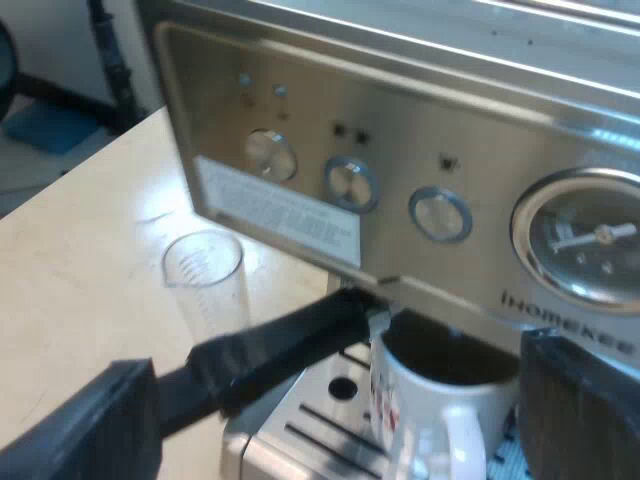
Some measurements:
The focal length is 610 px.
The estimated depth of the gauge near (590, 240) from the camera is 6.4 inches.
The front-to-back separation from pixel (453, 170) back to pixel (296, 156) is 1.2 inches.
The segment joining pixel (515, 262) and the gauge near (590, 240) has a length of 0.9 inches.
From the viewpoint of this photo, pixel (532, 279) is 7.1 inches away.
In the depth comparison of pixel (515, 262) and pixel (529, 375), the closer one is pixel (529, 375).
